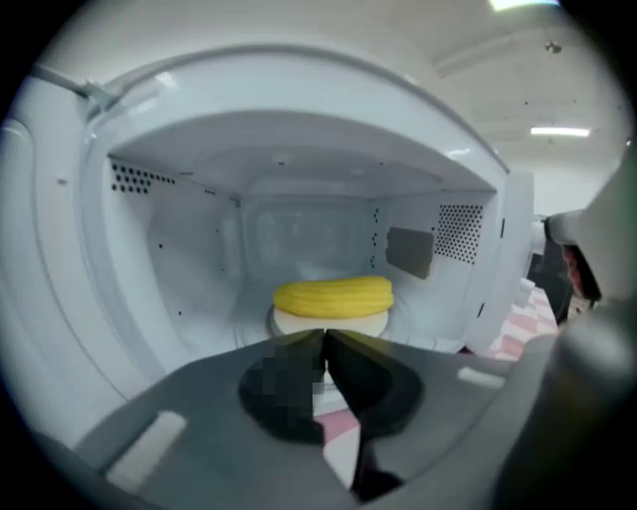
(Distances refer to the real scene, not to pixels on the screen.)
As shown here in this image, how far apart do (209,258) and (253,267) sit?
128mm

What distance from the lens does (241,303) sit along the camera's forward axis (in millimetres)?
214

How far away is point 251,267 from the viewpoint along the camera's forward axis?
30.0 centimetres

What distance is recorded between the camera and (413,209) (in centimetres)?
21.6

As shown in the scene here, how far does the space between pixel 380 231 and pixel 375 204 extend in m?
0.064

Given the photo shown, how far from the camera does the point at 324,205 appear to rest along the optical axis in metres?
0.318

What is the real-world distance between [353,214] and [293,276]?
198 millimetres

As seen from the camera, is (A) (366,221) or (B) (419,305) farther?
(A) (366,221)

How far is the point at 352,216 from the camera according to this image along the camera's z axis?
0.339m

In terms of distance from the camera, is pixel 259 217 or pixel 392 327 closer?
pixel 392 327

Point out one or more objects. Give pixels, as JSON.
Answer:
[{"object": "corn", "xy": [334, 296]}, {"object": "pale plate", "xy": [328, 323]}]

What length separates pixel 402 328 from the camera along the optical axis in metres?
0.163

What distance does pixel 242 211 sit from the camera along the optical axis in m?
0.276

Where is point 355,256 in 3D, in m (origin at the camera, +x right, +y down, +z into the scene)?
(0.086, 0.005, 0.360)

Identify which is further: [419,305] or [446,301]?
[419,305]

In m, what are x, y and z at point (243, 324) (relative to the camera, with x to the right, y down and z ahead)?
(-0.098, 0.089, 0.169)

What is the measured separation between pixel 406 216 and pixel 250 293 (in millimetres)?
305

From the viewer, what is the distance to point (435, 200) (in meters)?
0.172
